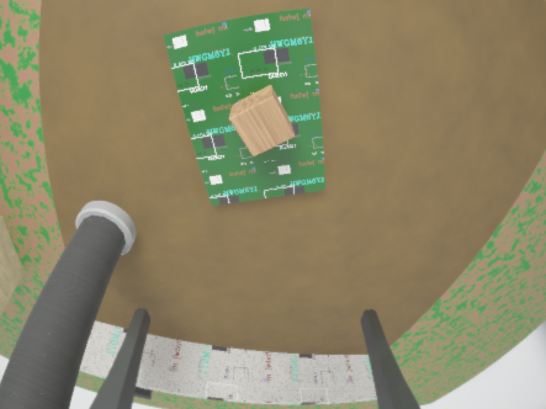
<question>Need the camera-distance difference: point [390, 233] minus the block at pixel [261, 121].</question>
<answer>About 16 centimetres.</answer>
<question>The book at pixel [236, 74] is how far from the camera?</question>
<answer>About 26 centimetres.</answer>
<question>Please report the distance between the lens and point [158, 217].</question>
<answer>About 37 centimetres.</answer>
